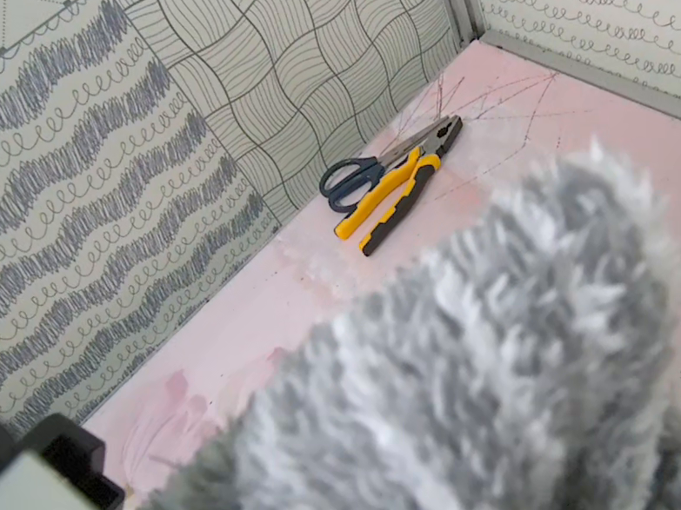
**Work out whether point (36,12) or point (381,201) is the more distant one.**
point (381,201)

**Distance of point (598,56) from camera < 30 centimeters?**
no

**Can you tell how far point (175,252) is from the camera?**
approximately 66.6 centimeters

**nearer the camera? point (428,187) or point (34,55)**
point (34,55)

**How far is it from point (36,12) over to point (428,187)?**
approximately 34.6 centimeters

